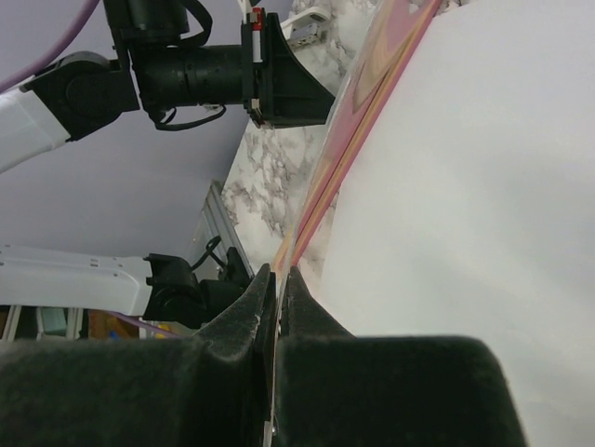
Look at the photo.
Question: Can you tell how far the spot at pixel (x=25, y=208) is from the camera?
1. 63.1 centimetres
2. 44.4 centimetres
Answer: 1.

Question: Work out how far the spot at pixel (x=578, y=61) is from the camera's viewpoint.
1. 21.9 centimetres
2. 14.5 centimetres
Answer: 1.

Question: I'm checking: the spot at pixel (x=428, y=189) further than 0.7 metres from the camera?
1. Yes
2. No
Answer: 2.

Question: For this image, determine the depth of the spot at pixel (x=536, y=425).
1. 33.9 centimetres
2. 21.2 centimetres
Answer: 2.

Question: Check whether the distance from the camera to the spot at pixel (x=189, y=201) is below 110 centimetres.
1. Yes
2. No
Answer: 1.

